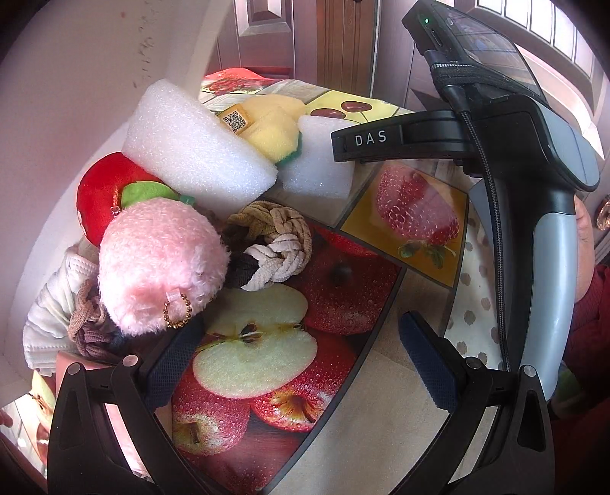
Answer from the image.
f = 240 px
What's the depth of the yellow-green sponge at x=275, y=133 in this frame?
About 128 mm.
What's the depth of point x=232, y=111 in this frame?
About 156 mm.
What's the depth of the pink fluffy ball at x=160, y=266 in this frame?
About 72 mm.
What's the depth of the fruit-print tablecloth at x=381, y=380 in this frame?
About 95 mm.
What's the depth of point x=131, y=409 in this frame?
About 40 mm.
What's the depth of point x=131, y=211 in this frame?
About 76 mm.
